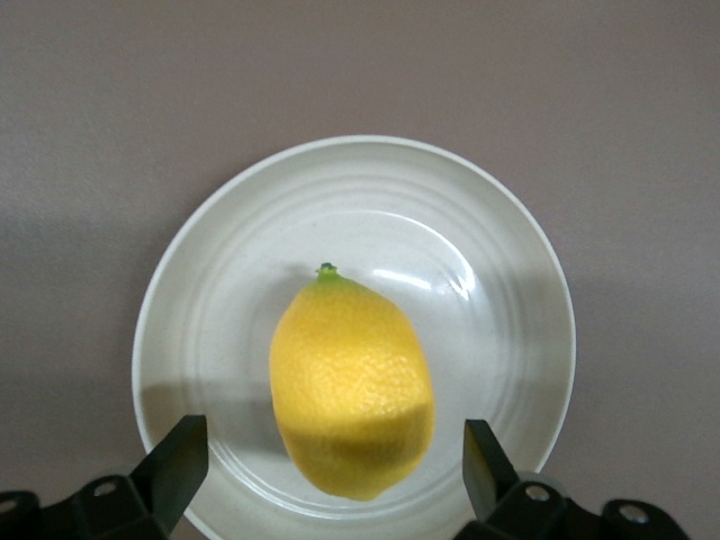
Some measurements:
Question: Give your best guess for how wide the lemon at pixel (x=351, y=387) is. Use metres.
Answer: 0.070 m

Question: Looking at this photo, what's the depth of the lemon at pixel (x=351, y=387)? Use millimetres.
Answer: 148 mm

